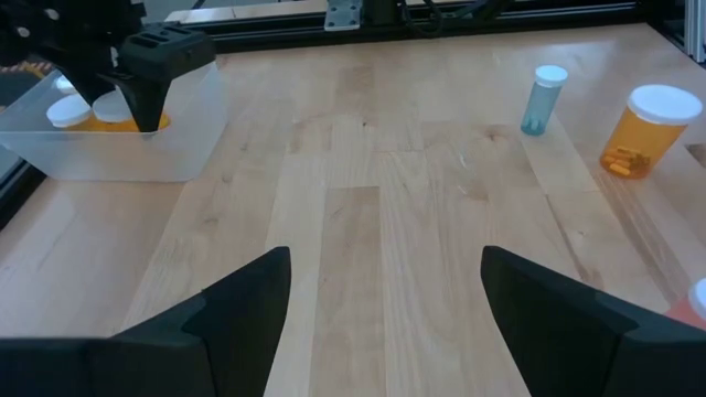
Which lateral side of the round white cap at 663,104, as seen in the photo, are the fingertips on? left
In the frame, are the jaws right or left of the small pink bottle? left
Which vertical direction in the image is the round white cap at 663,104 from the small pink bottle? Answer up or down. up
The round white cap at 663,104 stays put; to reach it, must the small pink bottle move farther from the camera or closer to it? farther
